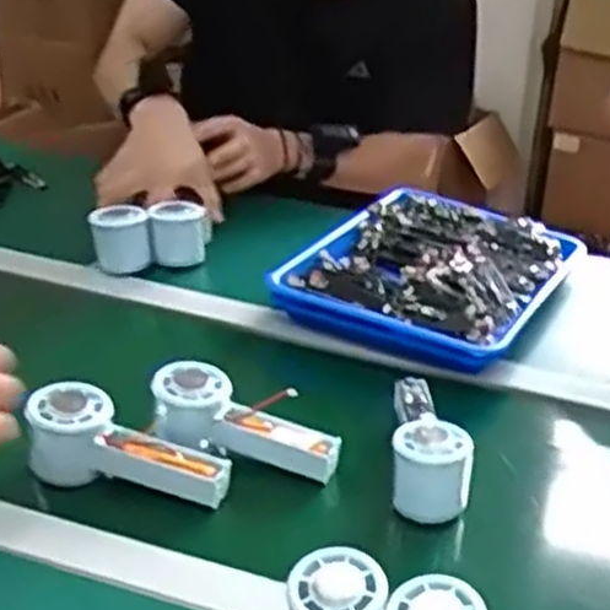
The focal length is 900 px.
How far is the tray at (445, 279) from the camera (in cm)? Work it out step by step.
Opposite edges: (267, 285), (583, 247)
Physical size ~ 34.3 cm
Size in pixels = sqrt((583 - 267)**2 + (285 - 247)**2) = 318 px
Depth = focal length * physical size / size in pixels = 900 * 34.3 / 318 = 97.1 cm
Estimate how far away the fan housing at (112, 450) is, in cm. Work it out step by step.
Opposite edges: (27, 433), (230, 462)
Physical size ~ 15.5 cm
Size in pixels = sqrt((230 - 27)**2 + (462 - 433)**2) = 205 px
Depth = focal length * physical size / size in pixels = 900 * 15.5 / 205 = 68.0 cm
